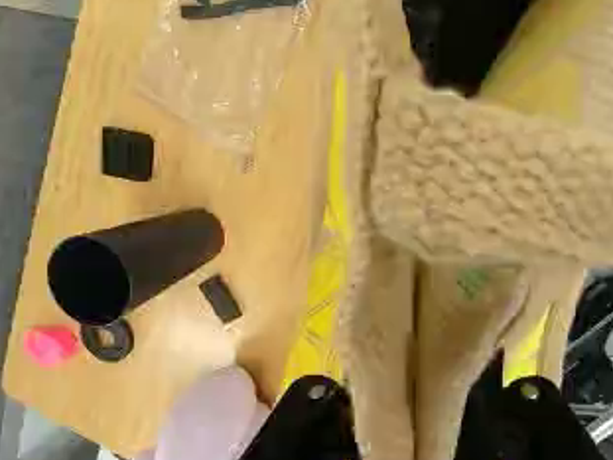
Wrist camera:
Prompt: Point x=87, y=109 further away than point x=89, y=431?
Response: No.

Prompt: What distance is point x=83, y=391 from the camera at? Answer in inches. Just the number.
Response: 30.1

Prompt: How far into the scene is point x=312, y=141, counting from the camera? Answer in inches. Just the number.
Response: 21.8

